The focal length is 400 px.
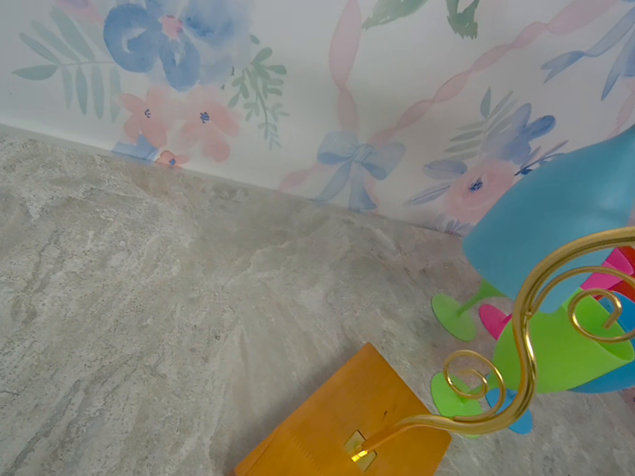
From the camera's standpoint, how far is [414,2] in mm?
507

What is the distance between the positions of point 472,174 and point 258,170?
37.8 cm

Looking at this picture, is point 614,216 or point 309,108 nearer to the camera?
point 614,216

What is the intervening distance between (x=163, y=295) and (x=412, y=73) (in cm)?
41.3

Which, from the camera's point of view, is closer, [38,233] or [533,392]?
[533,392]

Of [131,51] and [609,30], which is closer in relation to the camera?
[131,51]

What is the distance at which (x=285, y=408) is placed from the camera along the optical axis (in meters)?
0.354

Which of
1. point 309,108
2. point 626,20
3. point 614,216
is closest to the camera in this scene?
point 614,216

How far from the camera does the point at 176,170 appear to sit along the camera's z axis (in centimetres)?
50.2

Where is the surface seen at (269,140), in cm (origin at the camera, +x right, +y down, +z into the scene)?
(-7.0, -11.9, 55.6)

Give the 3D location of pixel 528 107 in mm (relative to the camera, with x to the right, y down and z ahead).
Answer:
(308, -176, 679)

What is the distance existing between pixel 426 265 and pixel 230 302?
366mm

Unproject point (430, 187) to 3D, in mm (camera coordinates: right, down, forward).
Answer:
(184, -75, 727)

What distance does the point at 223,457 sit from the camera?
11.56 inches

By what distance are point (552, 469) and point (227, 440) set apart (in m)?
0.409

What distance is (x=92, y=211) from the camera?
0.383 m

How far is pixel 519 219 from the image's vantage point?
0.311 m

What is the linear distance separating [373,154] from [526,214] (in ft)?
1.141

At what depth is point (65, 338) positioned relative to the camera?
288 mm

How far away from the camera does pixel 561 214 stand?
300 mm

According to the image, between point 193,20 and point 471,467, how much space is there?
0.523 metres

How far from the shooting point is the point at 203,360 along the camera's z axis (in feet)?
1.118

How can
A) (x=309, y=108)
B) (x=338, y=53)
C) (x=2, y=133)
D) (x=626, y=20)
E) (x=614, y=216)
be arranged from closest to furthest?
(x=614, y=216) → (x=2, y=133) → (x=338, y=53) → (x=309, y=108) → (x=626, y=20)
